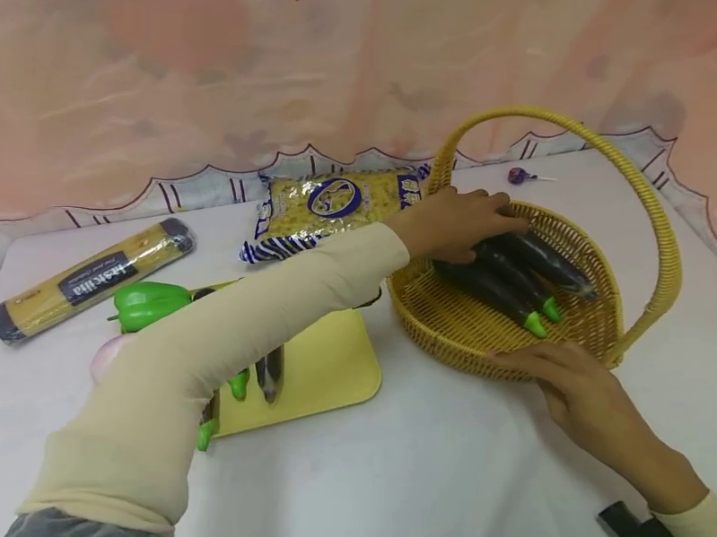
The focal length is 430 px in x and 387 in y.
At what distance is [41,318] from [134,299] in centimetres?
15.4

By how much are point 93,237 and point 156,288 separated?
22.7cm

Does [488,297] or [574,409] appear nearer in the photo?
[574,409]

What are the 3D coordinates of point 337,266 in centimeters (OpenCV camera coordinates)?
(-1.6, -0.2, 32.3)

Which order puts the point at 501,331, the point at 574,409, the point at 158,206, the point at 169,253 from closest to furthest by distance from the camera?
1. the point at 574,409
2. the point at 501,331
3. the point at 169,253
4. the point at 158,206

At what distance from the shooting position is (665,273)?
1.061ft

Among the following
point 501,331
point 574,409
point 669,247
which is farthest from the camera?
point 501,331

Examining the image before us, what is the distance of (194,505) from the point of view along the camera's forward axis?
43.2 centimetres

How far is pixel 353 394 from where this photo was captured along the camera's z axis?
0.49m

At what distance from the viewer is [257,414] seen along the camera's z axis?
0.48 m

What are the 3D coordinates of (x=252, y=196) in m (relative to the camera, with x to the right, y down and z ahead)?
(-0.171, -0.127, 0.686)

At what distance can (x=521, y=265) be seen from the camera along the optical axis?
1.849ft

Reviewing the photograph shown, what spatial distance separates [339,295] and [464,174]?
1.535 feet

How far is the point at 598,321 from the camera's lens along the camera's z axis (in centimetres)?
49.8

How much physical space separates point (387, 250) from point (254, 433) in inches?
11.51

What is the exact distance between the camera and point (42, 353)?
0.53 m

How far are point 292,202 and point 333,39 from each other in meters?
0.24

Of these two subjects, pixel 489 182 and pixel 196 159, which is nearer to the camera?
pixel 196 159

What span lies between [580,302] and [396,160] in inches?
13.85

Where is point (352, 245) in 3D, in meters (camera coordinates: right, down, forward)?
(-0.005, -0.019, 0.333)

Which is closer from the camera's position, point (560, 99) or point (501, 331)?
point (501, 331)

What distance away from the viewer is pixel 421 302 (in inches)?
22.27

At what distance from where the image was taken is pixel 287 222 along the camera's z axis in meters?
0.61
